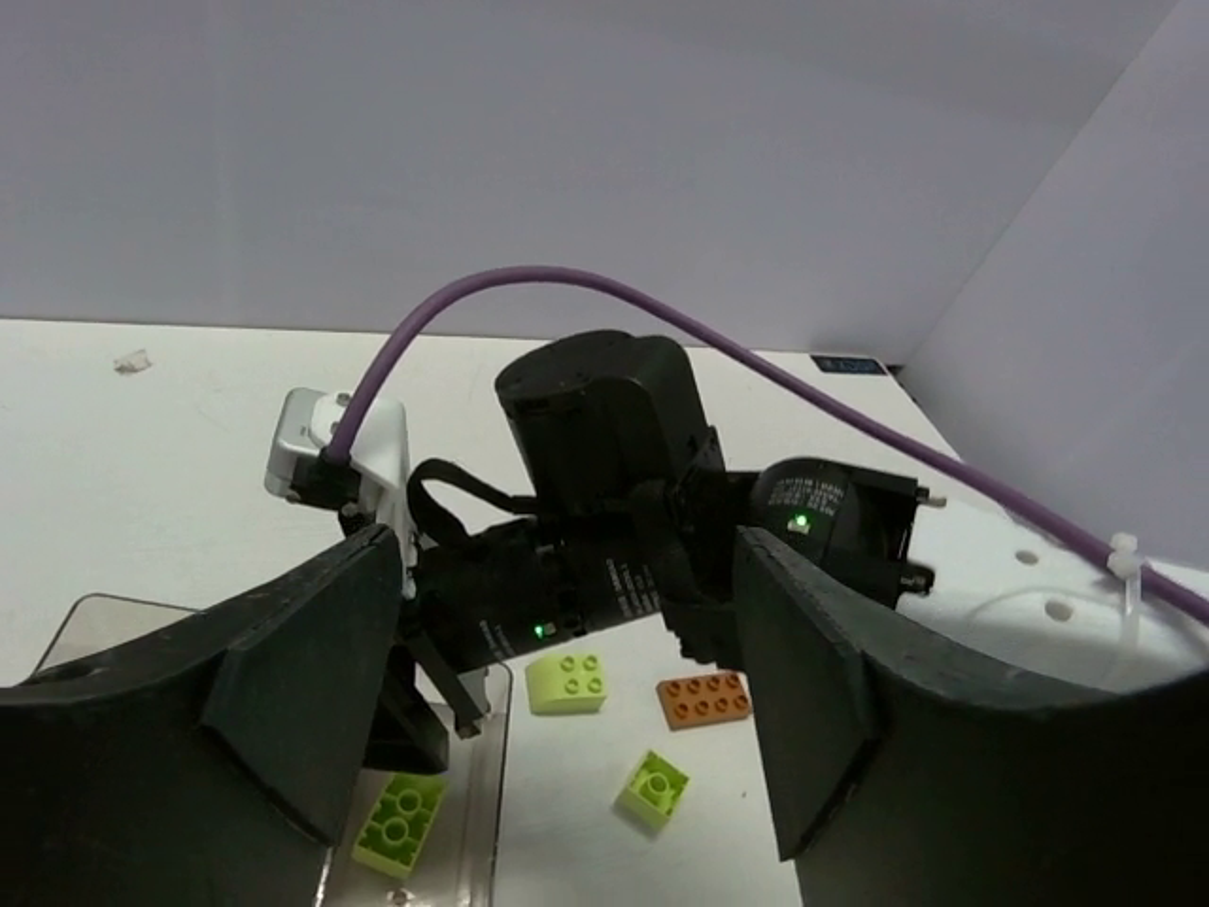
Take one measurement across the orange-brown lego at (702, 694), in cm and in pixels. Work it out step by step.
Physical size ≈ 3.3 cm
Edge pixels: (700, 677), (708, 725)
Apparent size = √((708 − 700)² + (725 − 677)²) = 49 px
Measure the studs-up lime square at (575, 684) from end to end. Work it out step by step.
Physical size ≈ 5.1 cm
Edge pixels: (527, 684), (605, 684)
Apparent size = 605 − 527 = 78 px
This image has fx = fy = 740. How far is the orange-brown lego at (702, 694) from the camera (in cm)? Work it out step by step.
Depth = focal length × physical size ÷ apparent size = 740 × 3.3 ÷ 49 = 49.8 cm
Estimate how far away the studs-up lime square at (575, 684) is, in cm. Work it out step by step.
Depth = focal length × physical size ÷ apparent size = 740 × 5.1 ÷ 78 = 48.4 cm
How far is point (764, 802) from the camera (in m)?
0.485
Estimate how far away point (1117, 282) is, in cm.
75.6
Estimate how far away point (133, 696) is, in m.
0.063
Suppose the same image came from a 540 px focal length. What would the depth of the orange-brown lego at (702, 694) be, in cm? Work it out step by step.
Depth = focal length × physical size ÷ apparent size = 540 × 3.3 ÷ 49 = 36.4 cm
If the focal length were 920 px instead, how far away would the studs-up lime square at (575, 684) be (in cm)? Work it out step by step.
Depth = focal length × physical size ÷ apparent size = 920 × 5.1 ÷ 78 = 60.2 cm
